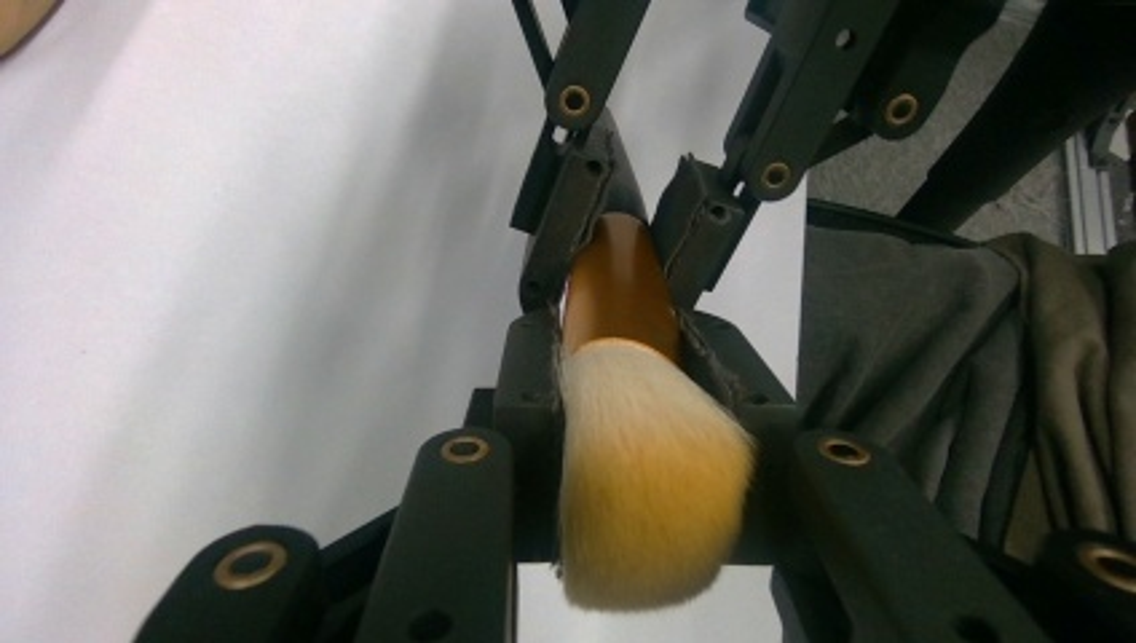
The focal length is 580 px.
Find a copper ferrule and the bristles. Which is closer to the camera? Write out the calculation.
Copper ferrule: pixel (617, 288), depth ≈ 9.4 cm
Bristles: pixel (649, 494), depth ≈ 6.6 cm
Depths: 6.6 < 9.4
Closer to the camera: bristles
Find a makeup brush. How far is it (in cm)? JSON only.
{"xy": [644, 443], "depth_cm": 6.8}
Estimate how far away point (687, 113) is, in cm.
23.8
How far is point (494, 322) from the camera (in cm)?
20.3
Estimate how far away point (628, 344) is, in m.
0.085
